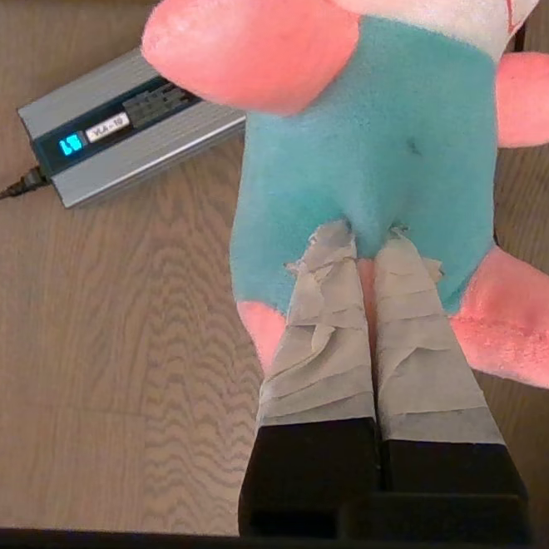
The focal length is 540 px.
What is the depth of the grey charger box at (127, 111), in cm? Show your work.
Real size ~ 10.9 cm
Opposite edges: (105, 65), (158, 172)
Apparent size = sqrt((158 - 105)**2 + (172 - 65)**2) = 119 px
Distance from the camera = focal length * real size / apparent size = 540 * 10.9 / 119 = 49.5 cm
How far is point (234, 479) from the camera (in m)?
0.60
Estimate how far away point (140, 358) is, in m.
0.59
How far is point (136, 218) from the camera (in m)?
0.57
